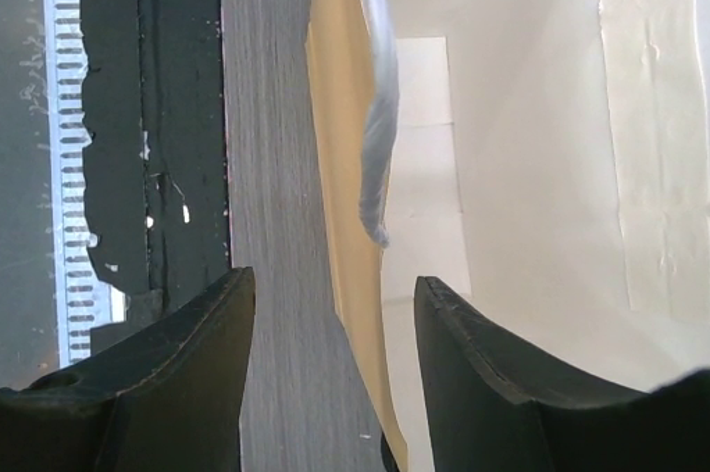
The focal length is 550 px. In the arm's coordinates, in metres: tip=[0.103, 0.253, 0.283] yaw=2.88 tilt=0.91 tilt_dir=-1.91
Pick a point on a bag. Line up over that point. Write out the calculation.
Bag: pixel (521, 96)
Spot straight below the gripper: (301, 254)
Gap right in the picture ≈ 0.117 m
Gap up in the picture ≈ 0.093 m
Picture right, in the arm's axes = (cos(yaw), sin(yaw)) = (cos(2.88), sin(2.88)) = (-0.966, 0.259)
Picture up, in the arm's axes = (-sin(yaw), cos(yaw)) = (-0.259, -0.966)
Move = gap right × picture right + gap up × picture up = 0.117 × (-0.966, 0.259) + 0.093 × (-0.259, -0.966) = (-0.137, -0.060) m
Target = tip + move = (0.103, 0.253) + (-0.137, -0.060) = (-0.034, 0.193) m
Length of the move = √((-0.137)² + (-0.060)²) = 0.150 m
Lined up to begin with (within 0.02 m)? 0.150 ≥ 0.02, so no
